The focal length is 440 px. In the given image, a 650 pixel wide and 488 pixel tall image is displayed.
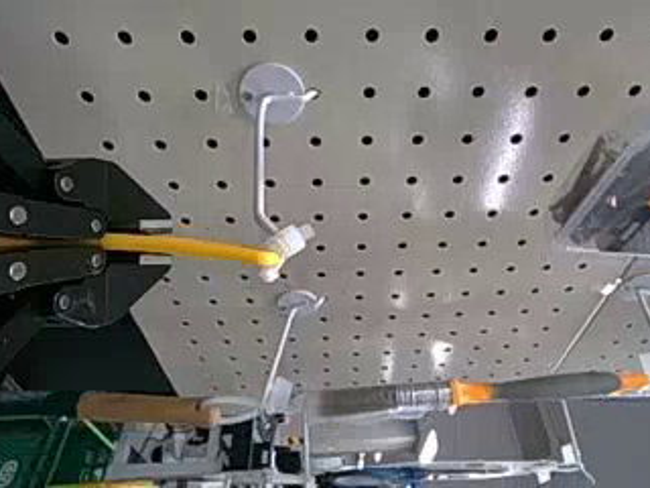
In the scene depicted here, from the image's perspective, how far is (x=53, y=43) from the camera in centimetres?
21.1

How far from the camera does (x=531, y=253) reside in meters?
0.32

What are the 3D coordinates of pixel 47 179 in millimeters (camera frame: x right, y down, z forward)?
(-70, -16, 114)

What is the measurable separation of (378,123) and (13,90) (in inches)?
7.38

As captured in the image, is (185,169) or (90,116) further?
(185,169)

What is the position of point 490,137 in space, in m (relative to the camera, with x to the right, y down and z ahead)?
(0.096, -0.062, 0.248)

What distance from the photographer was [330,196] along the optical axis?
27.8 cm

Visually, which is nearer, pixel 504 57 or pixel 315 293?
pixel 504 57

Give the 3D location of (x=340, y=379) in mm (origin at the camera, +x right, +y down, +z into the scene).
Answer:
(16, 139, 453)

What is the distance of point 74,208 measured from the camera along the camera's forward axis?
11.4 centimetres

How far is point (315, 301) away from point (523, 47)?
225mm

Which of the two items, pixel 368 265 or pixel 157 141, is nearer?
pixel 157 141

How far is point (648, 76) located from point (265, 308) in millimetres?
297

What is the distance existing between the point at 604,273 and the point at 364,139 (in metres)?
0.23

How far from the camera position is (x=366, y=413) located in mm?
278

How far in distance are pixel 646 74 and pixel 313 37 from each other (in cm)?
17.6

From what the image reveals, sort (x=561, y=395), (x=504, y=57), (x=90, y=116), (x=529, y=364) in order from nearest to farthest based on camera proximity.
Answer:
(x=504, y=57) < (x=90, y=116) < (x=561, y=395) < (x=529, y=364)

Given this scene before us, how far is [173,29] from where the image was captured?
207 millimetres

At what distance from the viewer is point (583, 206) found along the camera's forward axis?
164mm

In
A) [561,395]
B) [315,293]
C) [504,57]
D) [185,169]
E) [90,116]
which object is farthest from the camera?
[315,293]

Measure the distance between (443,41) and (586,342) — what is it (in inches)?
13.53

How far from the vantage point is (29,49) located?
0.700 feet

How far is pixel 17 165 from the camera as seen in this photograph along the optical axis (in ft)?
0.34
